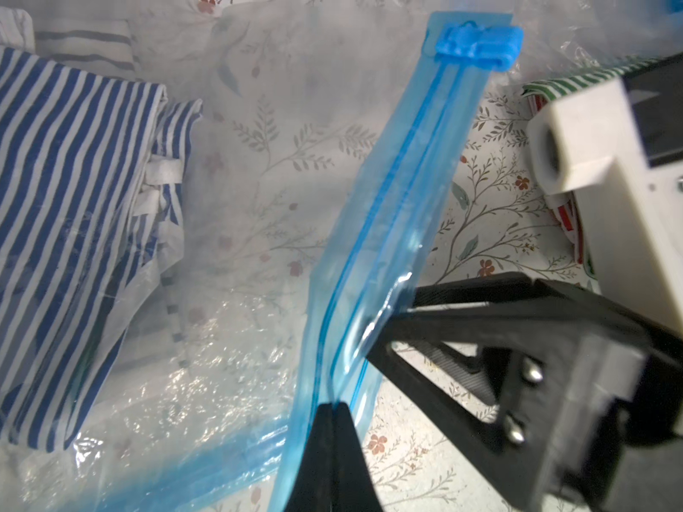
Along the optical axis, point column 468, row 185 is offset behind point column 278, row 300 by 52 mm.
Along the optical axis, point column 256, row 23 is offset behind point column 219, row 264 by 36 mm.
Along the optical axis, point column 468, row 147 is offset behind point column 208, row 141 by 52 mm.
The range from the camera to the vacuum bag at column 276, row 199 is 227 mm.
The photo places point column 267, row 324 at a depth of 212 mm.
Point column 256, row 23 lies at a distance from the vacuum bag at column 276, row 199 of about 150 mm.
